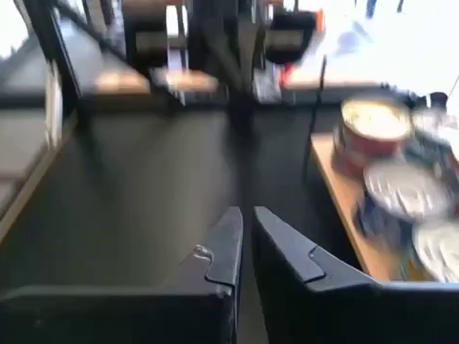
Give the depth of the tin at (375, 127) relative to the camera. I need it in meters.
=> Approximately 0.384 m.
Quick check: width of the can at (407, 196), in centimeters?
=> Somewhere near 10.1 cm.
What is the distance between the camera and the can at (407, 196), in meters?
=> That's 0.327 m.
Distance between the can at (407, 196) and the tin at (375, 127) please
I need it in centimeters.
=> roughly 9.9 cm
